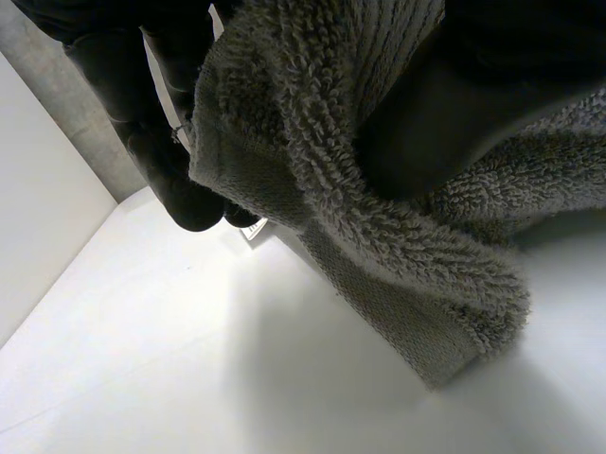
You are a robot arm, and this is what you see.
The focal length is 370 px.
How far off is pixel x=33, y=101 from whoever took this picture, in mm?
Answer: 589 mm.
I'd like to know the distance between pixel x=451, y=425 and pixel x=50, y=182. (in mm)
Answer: 612 mm.
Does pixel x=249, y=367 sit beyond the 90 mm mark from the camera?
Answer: Yep.
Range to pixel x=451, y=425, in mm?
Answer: 111 mm.
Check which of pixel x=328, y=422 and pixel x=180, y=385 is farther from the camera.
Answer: Pixel x=180, y=385.
